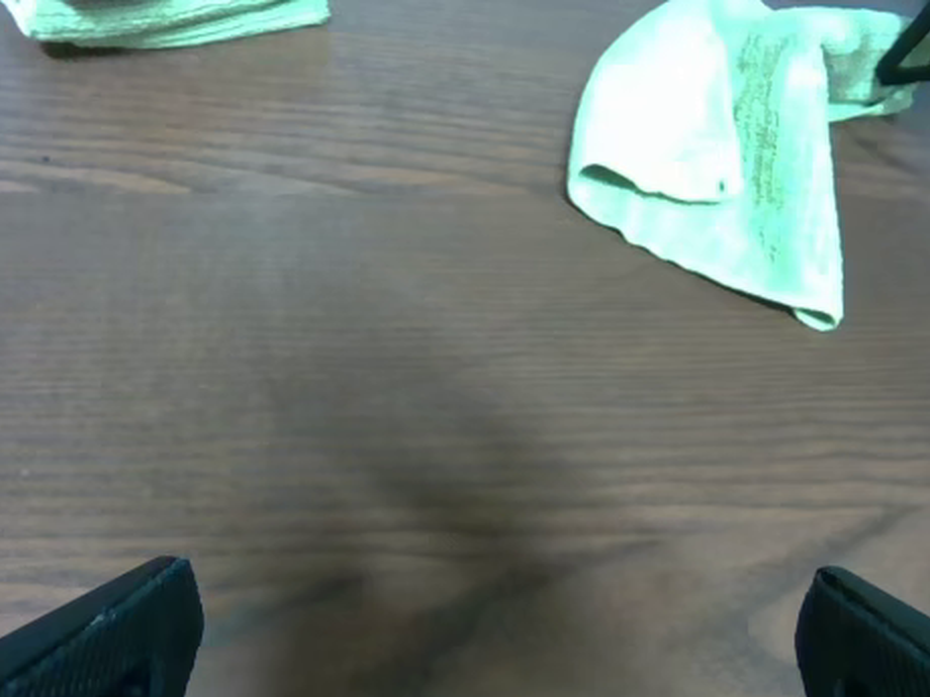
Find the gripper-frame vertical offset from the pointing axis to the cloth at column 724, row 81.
55 mm up.
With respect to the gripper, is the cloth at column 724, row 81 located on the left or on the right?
Right.
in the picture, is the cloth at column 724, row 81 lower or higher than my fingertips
Higher.
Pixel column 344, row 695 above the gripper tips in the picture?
No.
